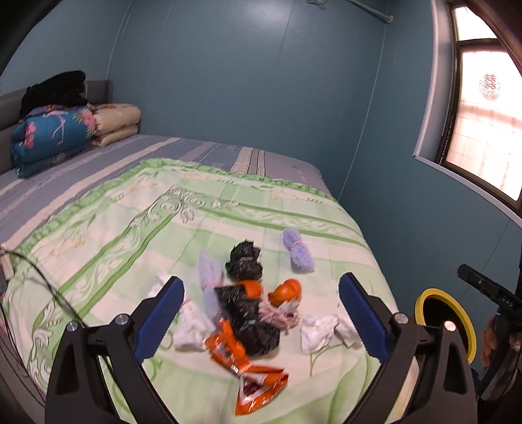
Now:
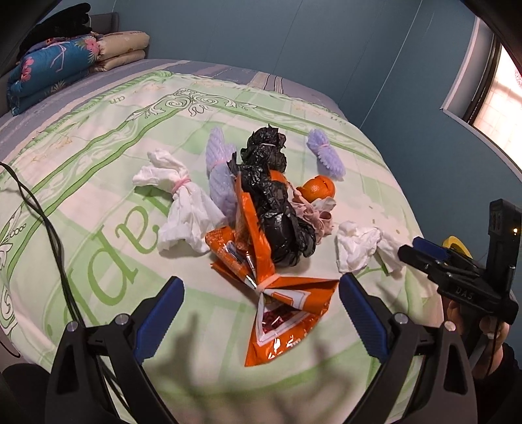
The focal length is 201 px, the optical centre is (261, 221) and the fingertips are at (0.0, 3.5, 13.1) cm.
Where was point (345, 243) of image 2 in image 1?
[306, 333]
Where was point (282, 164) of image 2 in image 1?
[258, 272]
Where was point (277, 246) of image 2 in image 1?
[250, 346]
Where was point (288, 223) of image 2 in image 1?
[255, 333]
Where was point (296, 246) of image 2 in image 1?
[262, 346]
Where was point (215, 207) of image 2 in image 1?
[209, 321]
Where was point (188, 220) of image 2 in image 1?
[192, 329]
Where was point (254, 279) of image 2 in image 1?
[236, 367]
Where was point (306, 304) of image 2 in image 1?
[265, 382]
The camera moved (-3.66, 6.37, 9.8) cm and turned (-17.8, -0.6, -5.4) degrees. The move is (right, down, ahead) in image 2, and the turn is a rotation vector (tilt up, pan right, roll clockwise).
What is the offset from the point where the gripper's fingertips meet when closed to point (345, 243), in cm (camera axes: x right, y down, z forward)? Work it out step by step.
Same point in image 1: (306, 333)
Lens distortion: large, but it mostly cancels out here
Without the rotation = (306, 333) rotated by (17.8, 0.6, 5.4) degrees = (296, 265)
Shift in x = 296 - 345 = -49 px
Pixels from centre = 296 - 261 = 35 px
Depth = (focal length × move right - pixels from centre × move ahead) / shift = (201 × (-3.66) - 35 × 9.8) / (-49) = (-735.66 - 343) / (-49) = -1078.66 / (-49) = 22.0 cm
Right of the camera ≈ 10.0 cm
Down from the camera ≈ 2.5 cm
Offset = (right, down, depth) - fingertips = (10.0, 2.5, 22.0) - (0.0, 3.5, 13.1) = (10.0, -1.0, 8.9) cm
Would closing now pinch that exact spot? no
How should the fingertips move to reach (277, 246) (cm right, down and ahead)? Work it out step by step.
Same point in image 1: (250, 346)
Lens distortion: too large to triangulate
Depth ≈ 16.6 cm
Right of the camera = (x - centre x) × depth / focal length = (277 - 261) × 16.6 / 201 = 1.3 cm
Down from the camera = (y - centre y) × depth / focal length = (246 - 221) × 16.6 / 201 = 2.1 cm
Offset = (right, down, depth) - fingertips = (1.3, 2.1, 16.6) - (0.0, 3.5, 13.1) = (1.3, -1.4, 3.5) cm
Would closing now pinch that exact spot? no
